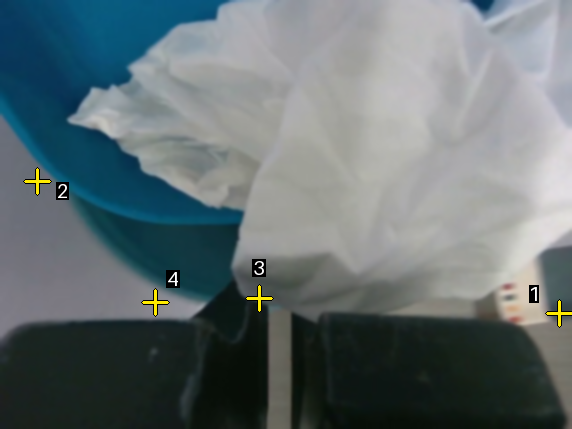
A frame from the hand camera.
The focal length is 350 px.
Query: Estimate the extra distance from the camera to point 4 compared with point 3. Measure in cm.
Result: roughly 29.6 cm
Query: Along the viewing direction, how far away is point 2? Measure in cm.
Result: roughly 25.9 cm
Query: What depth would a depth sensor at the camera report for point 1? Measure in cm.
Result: roughly 42.4 cm
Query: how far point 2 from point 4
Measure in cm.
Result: roughly 18.0 cm
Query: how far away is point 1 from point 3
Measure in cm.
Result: roughly 48.8 cm
